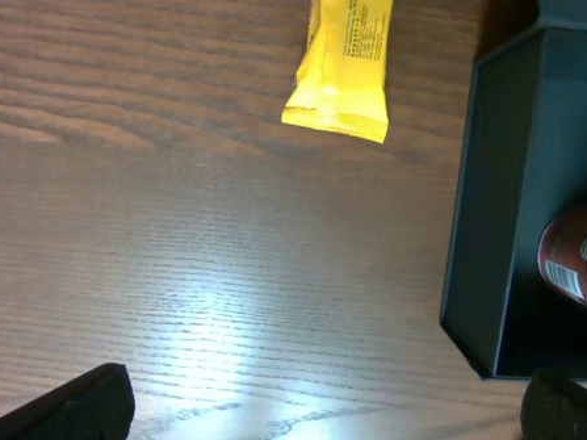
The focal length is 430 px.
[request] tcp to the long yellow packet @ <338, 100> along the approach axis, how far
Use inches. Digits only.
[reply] 7.6
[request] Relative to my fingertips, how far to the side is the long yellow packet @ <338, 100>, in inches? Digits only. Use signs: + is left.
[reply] -0.3
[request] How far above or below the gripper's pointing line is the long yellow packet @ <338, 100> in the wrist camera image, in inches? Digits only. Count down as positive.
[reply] -1.3
